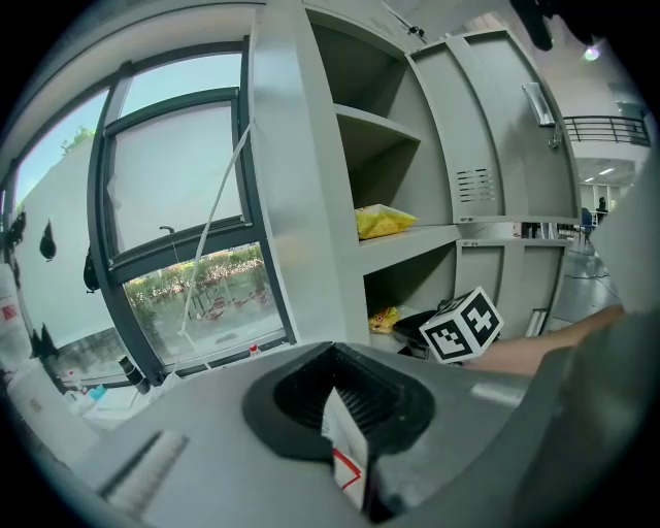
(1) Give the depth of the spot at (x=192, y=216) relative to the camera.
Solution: 0.581 m.
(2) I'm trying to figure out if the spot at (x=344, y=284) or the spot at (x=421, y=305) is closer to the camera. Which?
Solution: The spot at (x=344, y=284).
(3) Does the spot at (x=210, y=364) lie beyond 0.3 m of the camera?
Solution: Yes.
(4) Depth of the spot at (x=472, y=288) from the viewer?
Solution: 0.265 m.
